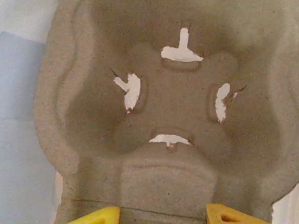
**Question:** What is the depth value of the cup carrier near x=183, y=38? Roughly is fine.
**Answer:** 14 cm

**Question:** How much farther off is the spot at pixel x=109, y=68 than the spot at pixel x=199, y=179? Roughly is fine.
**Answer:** 3 cm

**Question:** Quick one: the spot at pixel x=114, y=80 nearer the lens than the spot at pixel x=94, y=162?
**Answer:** No

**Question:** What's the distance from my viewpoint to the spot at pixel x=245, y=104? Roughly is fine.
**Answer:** 12 cm

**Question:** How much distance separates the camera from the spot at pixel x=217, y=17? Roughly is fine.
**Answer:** 13 cm

